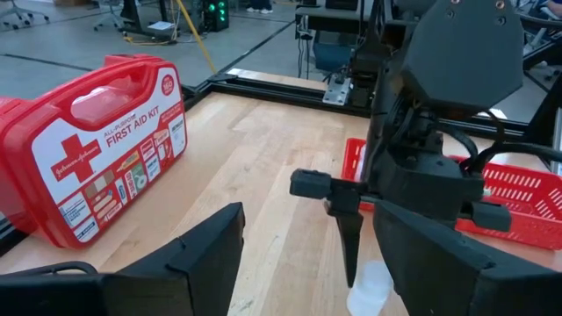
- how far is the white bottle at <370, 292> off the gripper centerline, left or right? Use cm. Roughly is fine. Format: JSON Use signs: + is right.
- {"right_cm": 7}
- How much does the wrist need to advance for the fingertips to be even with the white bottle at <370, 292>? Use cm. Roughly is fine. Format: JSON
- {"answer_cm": 11}
